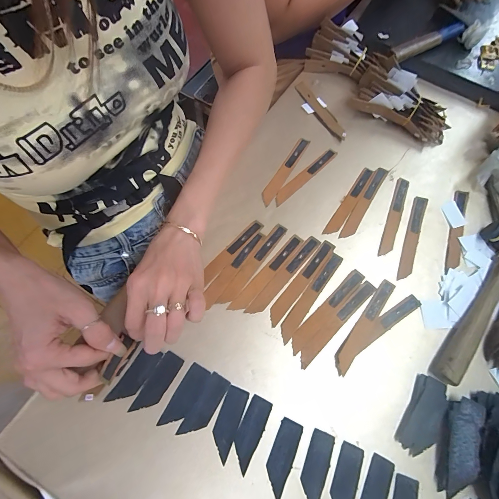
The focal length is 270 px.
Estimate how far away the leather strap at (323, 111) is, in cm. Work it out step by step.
Edge pixels: (297, 83), (344, 139)
True size ~ 11.4 cm
Size in the image = sqrt((344 - 297)**2 + (139 - 83)**2) = 73 px
Distance = focal length * true size / size in the image = 270 * 11.4 / 73 = 42.2 cm
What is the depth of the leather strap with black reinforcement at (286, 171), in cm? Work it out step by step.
Edge pixels: (305, 139), (263, 202)
True size ~ 10.8 cm
Size in the image = sqrt((305 - 263)**2 + (202 - 139)**2) = 76 px
Distance = focal length * true size / size in the image = 270 * 10.8 / 76 = 38.4 cm
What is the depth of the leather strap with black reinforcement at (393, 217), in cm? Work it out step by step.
Edge pixels: (404, 179), (384, 255)
True size ~ 10.7 cm
Size in the image = sqrt((404 - 384)**2 + (255 - 179)**2) = 79 px
Distance = focal length * true size / size in the image = 270 * 10.7 / 79 = 36.6 cm
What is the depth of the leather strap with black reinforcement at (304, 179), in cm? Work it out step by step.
Edge pixels: (275, 201), (333, 151)
True size ~ 11.0 cm
Size in the image = sqrt((333 - 275)**2 + (201 - 151)**2) = 77 px
Distance = focal length * true size / size in the image = 270 * 11.0 / 77 = 38.6 cm
